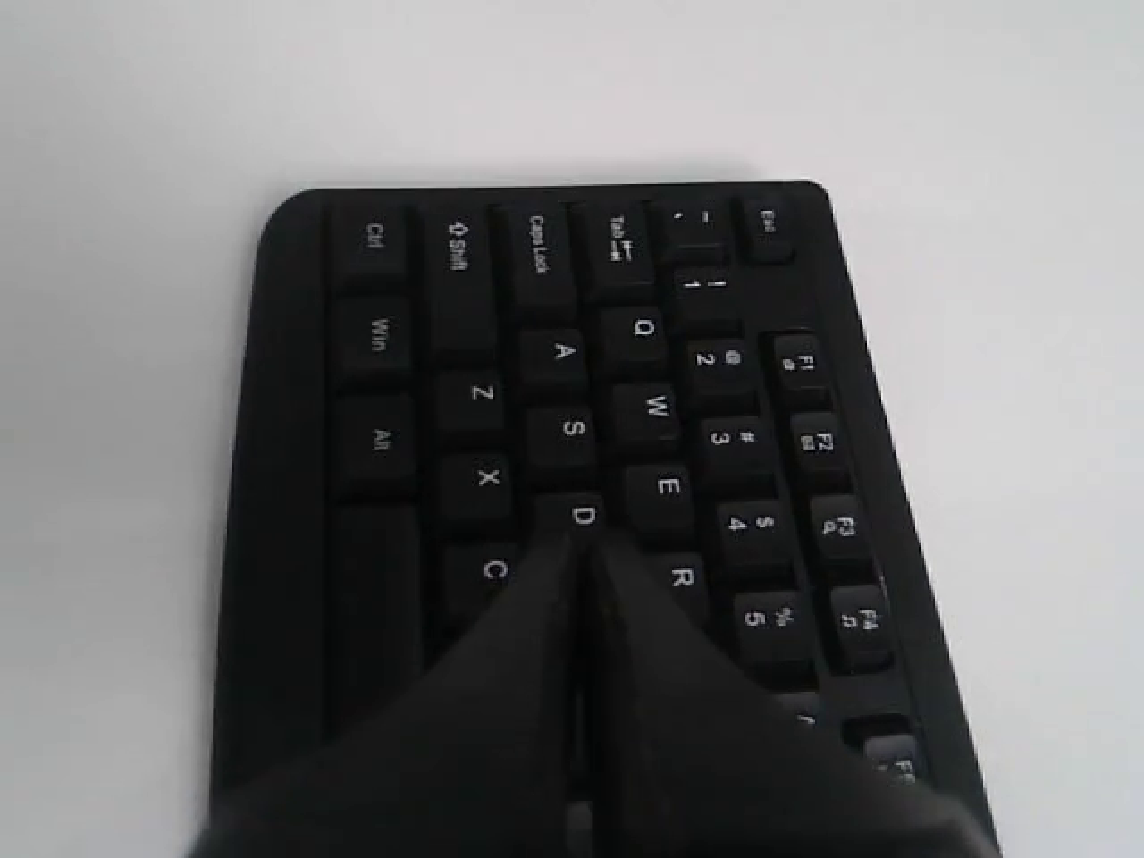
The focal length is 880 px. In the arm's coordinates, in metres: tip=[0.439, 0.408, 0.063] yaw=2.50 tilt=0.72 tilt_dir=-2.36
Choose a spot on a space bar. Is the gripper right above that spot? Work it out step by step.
Space bar: pixel (376, 571)
Spot straight below the gripper: (525, 666)
Gap right in the image ≈ -0.032 m
Gap up in the image ≈ 0.017 m
Image right, in the arm's axes = (cos(yaw), sin(yaw)) = (cos(2.50), sin(2.50)) = (-0.801, 0.598)
Image up, in the arm's axes = (-sin(yaw), cos(yaw)) = (-0.598, -0.801)
Move = gap right × image right + gap up × image up = -0.032 × (-0.801, 0.598) + 0.017 × (-0.598, -0.801) = (0.015, -0.033) m
New position = tip + move = (0.439, 0.408) + (0.015, -0.033) = (0.454, 0.375) m
Distance to move = √(0.015² + (-0.033)²) = 0.036 m
Lined up (within 0.02 m)? 0.036 ≥ 0.02, so no
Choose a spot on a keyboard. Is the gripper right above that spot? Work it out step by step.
Keyboard: pixel (483, 370)
Spot straight below the gripper: (525, 666)
Gap right in the image ≈ -0.013 m
Gap up in the image ≈ 0.060 m
Image right, in the arm's axes = (cos(yaw), sin(yaw)) = (cos(2.50), sin(2.50)) = (-0.801, 0.598)
Image up, in the arm's axes = (-sin(yaw), cos(yaw)) = (-0.598, -0.801)
Move = gap right × image right + gap up × image up = -0.013 × (-0.801, 0.598) + 0.060 × (-0.598, -0.801) = (-0.025, -0.056) m
New position = tip + move = (0.439, 0.408) + (-0.025, -0.056) = (0.414, 0.352) m
Distance to move = √((-0.025)² + (-0.056)²) = 0.061 m
Lined up (within 0.02 m)? 0.061 ≥ 0.02, so no
